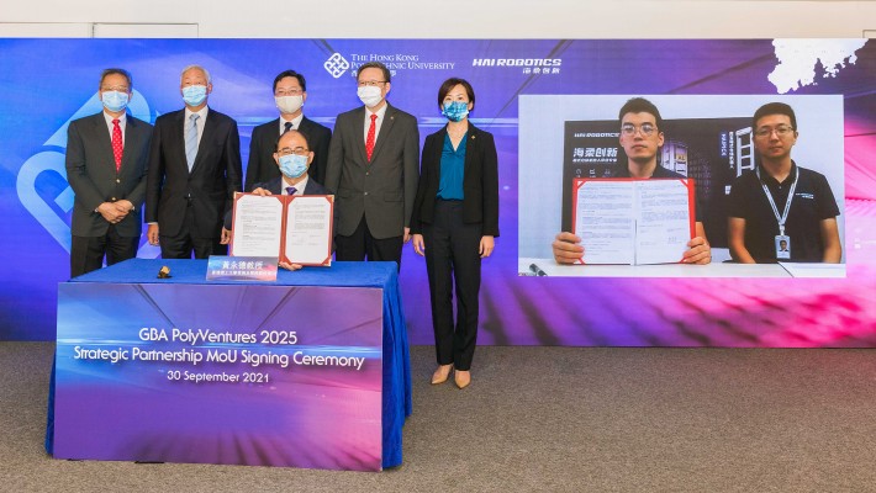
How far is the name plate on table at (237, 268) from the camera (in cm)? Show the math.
Edges: (206, 267), (278, 268)
True size ≈ 26.6 cm
Apparent size = √((278 - 206)² + (268 - 267)²) = 72 px
Focal length ≈ 740 px
Depth = focal length × true size / apparent size = 740 × 26.6 / 72 = 273.4 cm
